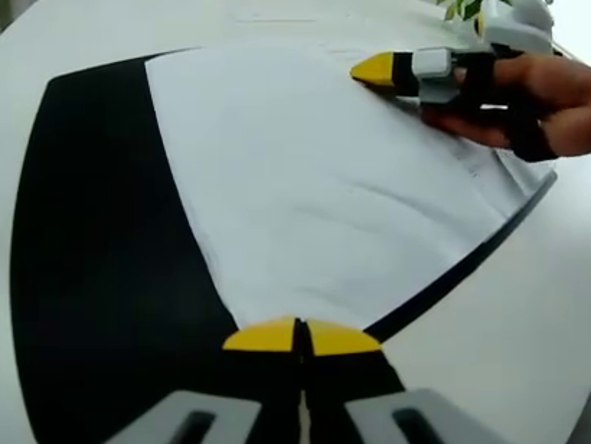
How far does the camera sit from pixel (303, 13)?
0.440 m
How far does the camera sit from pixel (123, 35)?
0.292 m
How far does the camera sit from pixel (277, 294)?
0.134 m
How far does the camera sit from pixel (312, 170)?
0.186 m
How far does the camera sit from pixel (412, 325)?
0.139 m
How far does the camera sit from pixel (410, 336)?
0.135 m
